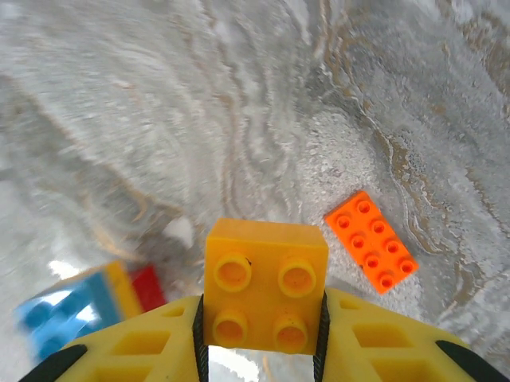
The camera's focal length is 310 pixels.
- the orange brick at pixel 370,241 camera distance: 20.0 cm
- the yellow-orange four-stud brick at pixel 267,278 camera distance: 8.3 cm
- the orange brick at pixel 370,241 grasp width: 3.2 cm
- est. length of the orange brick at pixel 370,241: 6.4 cm
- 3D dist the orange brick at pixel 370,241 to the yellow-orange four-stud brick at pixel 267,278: 13.7 cm
